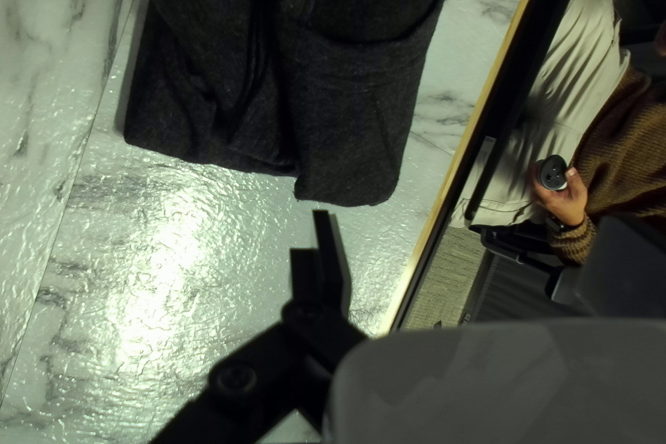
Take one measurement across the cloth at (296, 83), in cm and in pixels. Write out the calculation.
Actual span ~ 17.2 cm
Endpoints: (140, 49), (413, 109)
Span in pixels = sqrt((413 - 140)**2 + (109 - 49)**2) = 280 px
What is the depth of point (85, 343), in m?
0.29
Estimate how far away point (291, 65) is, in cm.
22.8
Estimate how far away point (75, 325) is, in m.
0.28
